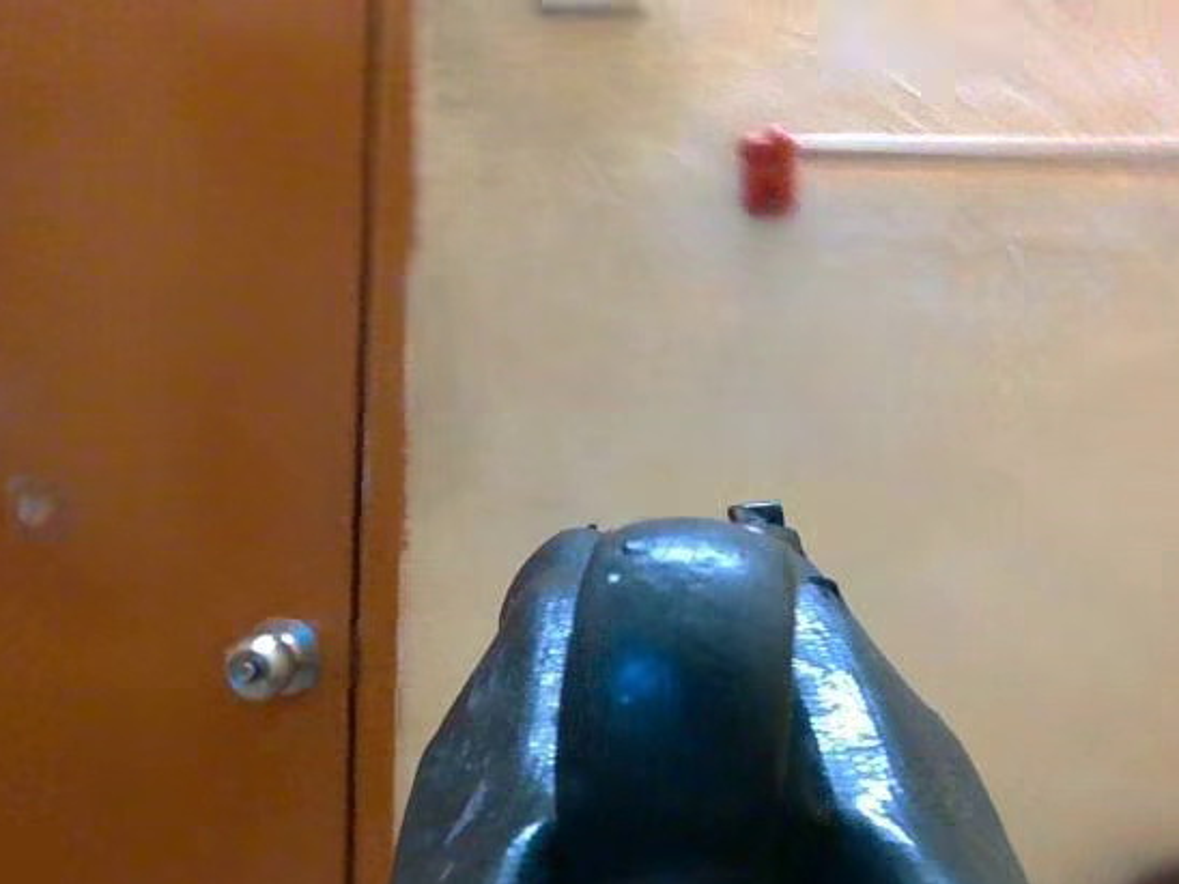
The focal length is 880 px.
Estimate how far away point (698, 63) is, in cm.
61.5
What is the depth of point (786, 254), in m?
0.612
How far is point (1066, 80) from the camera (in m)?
0.599
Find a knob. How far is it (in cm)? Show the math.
Location: (267, 661)
Endpoints: (226, 660), (317, 660)
Span in pixels = 317 - 226 = 91 px
Actual span ≈ 6.6 cm
Depth = focal length · actual span / span in pixels = 880 · 6.6 / 91 = 63.8 cm
